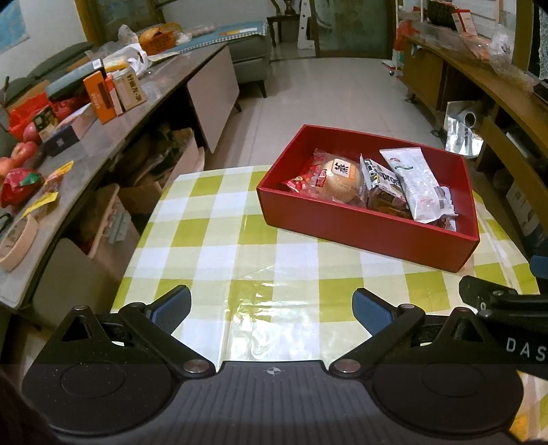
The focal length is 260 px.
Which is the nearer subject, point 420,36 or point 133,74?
point 133,74

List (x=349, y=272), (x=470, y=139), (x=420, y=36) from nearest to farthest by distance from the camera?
(x=349, y=272) → (x=470, y=139) → (x=420, y=36)

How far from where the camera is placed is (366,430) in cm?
3.7

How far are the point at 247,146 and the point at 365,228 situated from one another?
829 mm

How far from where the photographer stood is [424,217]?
28.1 cm

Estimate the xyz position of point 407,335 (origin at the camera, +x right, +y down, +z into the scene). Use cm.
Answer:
(4.4, 3.4, 7.1)

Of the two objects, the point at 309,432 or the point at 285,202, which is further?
the point at 285,202

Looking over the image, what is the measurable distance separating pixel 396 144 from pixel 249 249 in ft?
0.931

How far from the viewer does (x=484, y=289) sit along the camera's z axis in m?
0.107

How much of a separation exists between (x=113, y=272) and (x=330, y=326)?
379 mm

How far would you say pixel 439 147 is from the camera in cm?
85.8

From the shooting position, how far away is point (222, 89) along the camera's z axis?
915mm

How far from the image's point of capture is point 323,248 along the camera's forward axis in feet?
1.090

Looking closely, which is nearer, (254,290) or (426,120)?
(254,290)

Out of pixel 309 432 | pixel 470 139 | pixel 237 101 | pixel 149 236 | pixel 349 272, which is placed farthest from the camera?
pixel 237 101

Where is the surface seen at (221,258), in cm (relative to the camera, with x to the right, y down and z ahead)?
(-7.2, 3.7, 34.6)

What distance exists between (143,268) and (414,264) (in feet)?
1.269

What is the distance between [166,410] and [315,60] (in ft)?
7.753

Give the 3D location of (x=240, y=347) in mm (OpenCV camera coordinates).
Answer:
(-37, 130, 266)

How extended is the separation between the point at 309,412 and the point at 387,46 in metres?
2.605

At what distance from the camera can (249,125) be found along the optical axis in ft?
3.693

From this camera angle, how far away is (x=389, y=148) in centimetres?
37.3

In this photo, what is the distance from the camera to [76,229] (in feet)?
1.312
